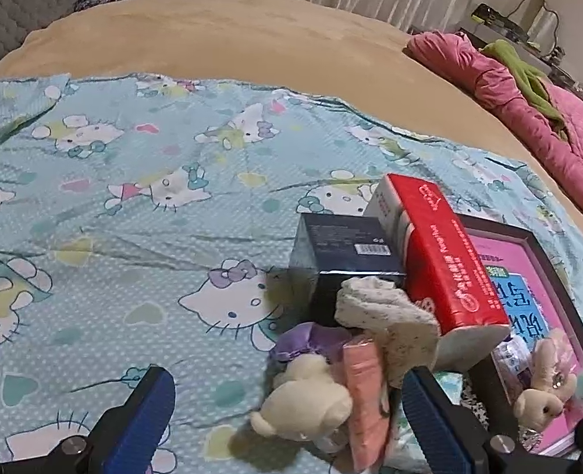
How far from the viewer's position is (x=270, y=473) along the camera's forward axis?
0.199 meters

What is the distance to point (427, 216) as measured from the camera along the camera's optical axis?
11.96 inches

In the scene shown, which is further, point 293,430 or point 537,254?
point 537,254

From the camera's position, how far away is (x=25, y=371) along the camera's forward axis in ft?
0.629

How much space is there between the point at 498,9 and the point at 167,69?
347.8 centimetres

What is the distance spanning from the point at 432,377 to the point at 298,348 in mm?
145

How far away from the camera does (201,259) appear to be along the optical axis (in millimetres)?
313

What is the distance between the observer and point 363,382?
0.207 metres

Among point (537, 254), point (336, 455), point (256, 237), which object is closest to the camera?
point (336, 455)

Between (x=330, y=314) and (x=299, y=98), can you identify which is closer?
(x=330, y=314)

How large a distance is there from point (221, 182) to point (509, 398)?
36.4cm

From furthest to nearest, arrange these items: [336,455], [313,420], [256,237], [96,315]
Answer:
[256,237]
[96,315]
[336,455]
[313,420]

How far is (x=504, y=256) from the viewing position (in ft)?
1.433

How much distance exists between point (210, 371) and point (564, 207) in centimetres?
86.4

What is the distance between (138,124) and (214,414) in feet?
1.242

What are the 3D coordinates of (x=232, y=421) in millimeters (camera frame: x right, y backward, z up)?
(-41, -220, -126)

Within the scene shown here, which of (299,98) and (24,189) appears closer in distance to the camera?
(24,189)

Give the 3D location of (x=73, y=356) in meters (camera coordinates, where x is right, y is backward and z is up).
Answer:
(-0.159, -0.213, -0.082)

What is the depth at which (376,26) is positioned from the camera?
4.633 feet

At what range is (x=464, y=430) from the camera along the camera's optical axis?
7.4 cm

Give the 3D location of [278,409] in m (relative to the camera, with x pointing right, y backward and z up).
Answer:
(-0.007, -0.195, -0.102)

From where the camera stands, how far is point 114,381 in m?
0.212

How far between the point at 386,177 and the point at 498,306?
0.531ft
